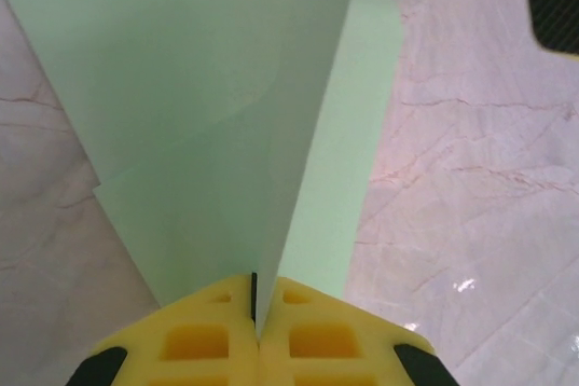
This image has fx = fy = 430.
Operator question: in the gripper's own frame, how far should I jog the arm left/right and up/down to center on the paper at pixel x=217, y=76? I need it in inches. The alignment correction needed for the paper at pixel x=217, y=76 in the end effector's frame is 0.4 inches to the left and 1.6 inches up.
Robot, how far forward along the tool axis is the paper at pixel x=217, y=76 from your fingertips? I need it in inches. To be level with the paper at pixel x=217, y=76, the gripper must still advance 1.3 inches.
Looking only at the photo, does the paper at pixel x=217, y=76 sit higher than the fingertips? Yes.
